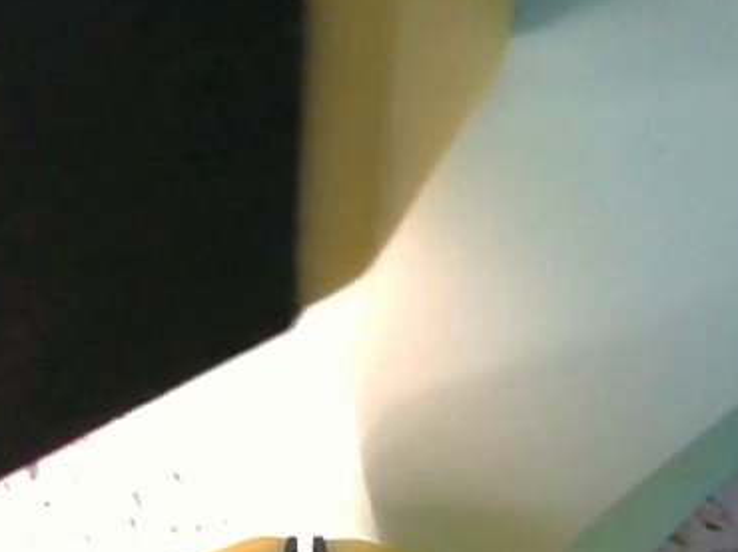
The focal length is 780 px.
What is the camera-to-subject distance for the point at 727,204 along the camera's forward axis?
70mm

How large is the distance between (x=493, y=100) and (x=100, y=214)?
0.167ft

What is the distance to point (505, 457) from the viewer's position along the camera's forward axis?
8.8cm

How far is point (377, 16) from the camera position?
4.1cm

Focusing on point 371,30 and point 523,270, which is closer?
point 371,30

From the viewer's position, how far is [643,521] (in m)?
0.082

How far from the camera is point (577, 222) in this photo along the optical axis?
0.077 m

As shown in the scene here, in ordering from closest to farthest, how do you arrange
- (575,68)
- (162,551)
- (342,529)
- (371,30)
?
(371,30) < (575,68) < (342,529) < (162,551)

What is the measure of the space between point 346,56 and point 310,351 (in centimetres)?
6.2

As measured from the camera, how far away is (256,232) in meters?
0.040

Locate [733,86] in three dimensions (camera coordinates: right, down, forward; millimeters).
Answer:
(30, -16, 68)

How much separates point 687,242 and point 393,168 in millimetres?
37

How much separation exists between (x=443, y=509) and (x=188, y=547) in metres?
0.048

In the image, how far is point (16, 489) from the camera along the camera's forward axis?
0.142 meters

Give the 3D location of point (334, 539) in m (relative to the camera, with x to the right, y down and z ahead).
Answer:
(-0.004, 0.029, 0.086)

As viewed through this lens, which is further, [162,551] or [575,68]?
[162,551]

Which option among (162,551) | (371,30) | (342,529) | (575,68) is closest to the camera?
(371,30)

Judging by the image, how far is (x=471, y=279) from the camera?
8.4 centimetres

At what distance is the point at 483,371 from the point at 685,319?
21 mm

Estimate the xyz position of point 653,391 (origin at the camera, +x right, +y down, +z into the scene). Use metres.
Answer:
(0.027, 0.011, 0.078)

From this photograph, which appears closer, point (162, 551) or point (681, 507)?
point (681, 507)

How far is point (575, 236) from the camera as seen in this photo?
7.8 centimetres
